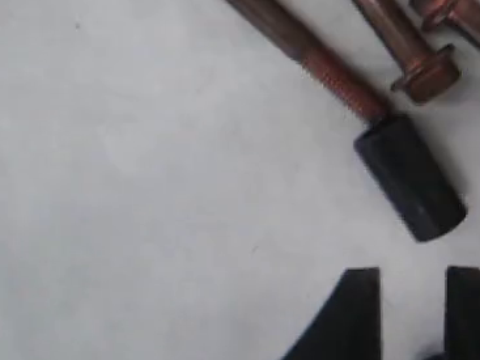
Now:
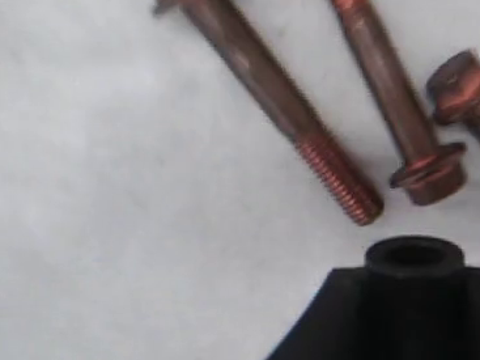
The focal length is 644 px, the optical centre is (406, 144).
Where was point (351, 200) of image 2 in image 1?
[359, 111]
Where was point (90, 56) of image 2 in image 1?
[131, 20]
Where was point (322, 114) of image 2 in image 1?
[326, 39]
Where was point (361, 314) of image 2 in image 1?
on the gripper
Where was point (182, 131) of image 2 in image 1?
[214, 71]
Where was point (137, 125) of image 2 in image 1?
[178, 71]
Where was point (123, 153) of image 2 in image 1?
[173, 97]
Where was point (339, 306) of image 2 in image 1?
on the gripper
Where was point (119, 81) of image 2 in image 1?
[157, 37]
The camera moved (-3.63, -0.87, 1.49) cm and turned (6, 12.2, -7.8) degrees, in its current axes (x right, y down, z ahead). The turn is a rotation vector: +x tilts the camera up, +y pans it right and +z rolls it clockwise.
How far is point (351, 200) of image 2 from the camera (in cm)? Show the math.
Same point in image 1: (359, 111)
Lens distortion: small
Without the rotation = (359, 111) rotated by (-6, -12.2, 7.8) degrees = (218, 163)
Parallax in x = 218 − 351 = -133 px
Pixels from centre = 218 − 406 = -188 px
Depth = (focal length × move right − pixels from centre × move ahead) / parallax = (644 × (-3.63) − (-188) × 1.49) / (-133) = (-2337.72 − (-280.12)) / (-133) = -2057.6 / (-133) = 15.5 cm
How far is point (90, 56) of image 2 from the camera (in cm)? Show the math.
Same point in image 1: (131, 20)
Lens distortion: small
Without the rotation = (131, 20) rotated by (-6, -12.2, 7.8) degrees = (-25, 28)
Parallax in x = -25 − 90 = -115 px
Pixels from centre = -25 − 406 = -431 px
Depth = (focal length × move right − pixels from centre × move ahead) / parallax = (644 × (-3.63) − (-431) × 1.49) / (-115) = (-2337.72 − (-642.19)) / (-115) = -1695.53 / (-115) = 14.7 cm
